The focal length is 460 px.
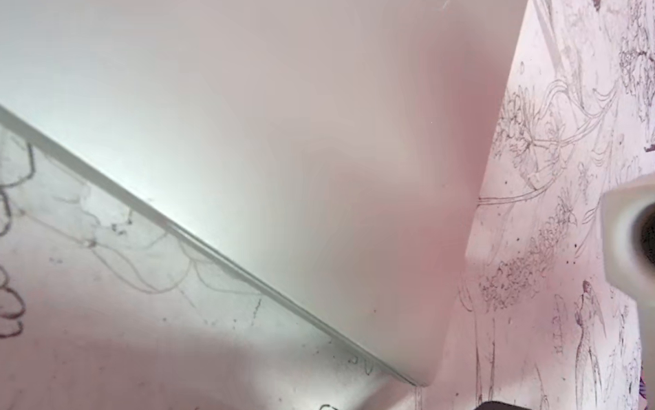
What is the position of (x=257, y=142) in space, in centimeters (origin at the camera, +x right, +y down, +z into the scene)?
(-1.8, -1.4, 11.8)

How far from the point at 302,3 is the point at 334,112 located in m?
0.027

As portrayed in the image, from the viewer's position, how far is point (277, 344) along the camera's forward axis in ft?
0.400

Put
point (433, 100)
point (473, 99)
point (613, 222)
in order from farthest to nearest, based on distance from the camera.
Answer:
point (473, 99)
point (433, 100)
point (613, 222)

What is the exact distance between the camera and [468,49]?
0.209 metres

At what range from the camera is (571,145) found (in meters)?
0.336

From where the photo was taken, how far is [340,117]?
0.142 metres

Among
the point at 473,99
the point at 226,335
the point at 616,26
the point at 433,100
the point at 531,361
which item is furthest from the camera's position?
the point at 616,26

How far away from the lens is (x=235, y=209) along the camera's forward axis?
0.366 ft

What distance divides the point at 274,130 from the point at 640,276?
0.354 feet

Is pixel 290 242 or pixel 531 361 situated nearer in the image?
pixel 290 242

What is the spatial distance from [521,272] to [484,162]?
79 mm

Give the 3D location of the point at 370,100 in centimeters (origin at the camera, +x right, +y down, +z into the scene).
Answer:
(1.3, -2.9, 15.4)

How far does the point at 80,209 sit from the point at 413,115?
121 millimetres

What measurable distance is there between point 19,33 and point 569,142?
1.079 ft

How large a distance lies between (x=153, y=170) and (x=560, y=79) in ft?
0.956

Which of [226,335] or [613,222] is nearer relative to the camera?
[226,335]

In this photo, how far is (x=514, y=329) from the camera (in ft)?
0.855

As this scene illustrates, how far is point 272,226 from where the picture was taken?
0.121m

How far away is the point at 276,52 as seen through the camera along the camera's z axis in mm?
123

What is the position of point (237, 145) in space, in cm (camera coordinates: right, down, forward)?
(-2.2, -1.3, 11.3)

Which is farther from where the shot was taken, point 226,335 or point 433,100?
point 433,100

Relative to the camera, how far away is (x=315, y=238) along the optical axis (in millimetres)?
133
